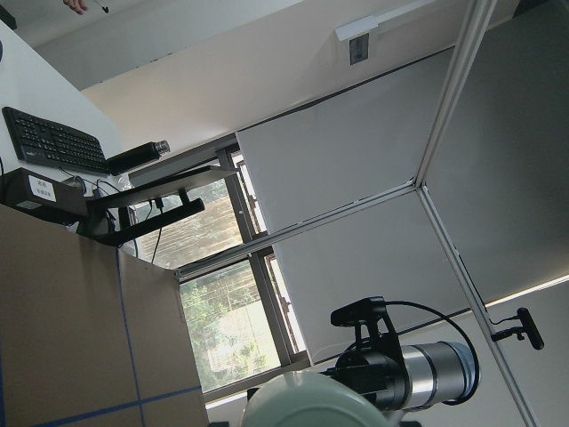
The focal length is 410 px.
range to pixel 364,27:
8.0 ft.
pixel 294,20 vs pixel 30,266 closest:
Pixel 30,266.
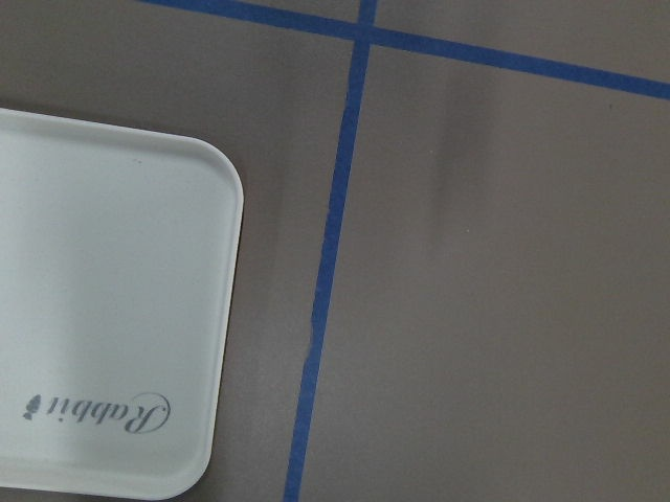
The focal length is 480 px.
range to pixel 618,421:
1.1 ft.
